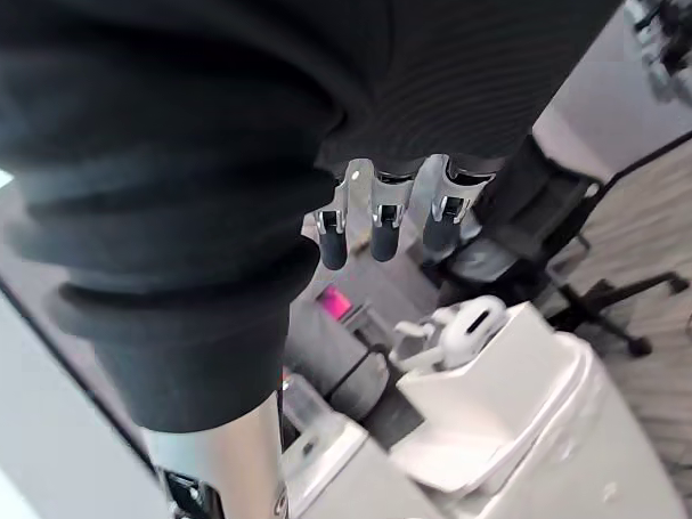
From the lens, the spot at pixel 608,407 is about 611 millimeters away.
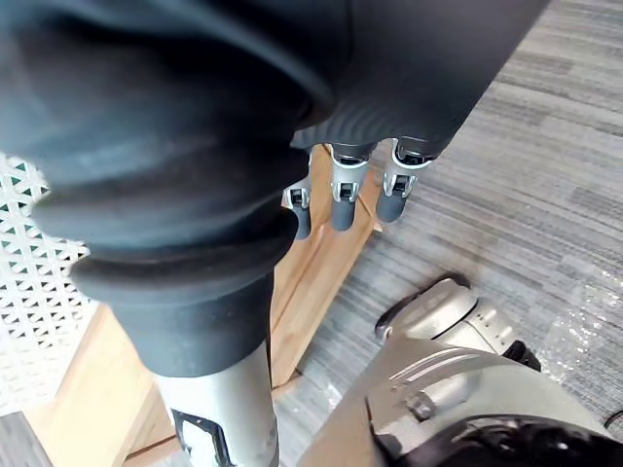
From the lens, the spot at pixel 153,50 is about 40 millimeters away.
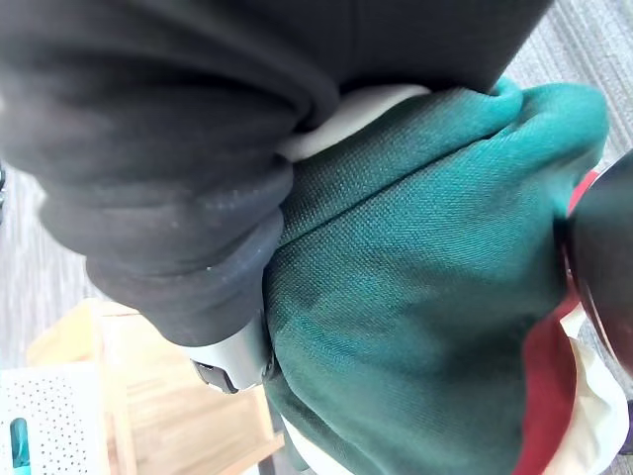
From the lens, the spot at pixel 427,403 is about 83 millimeters away.
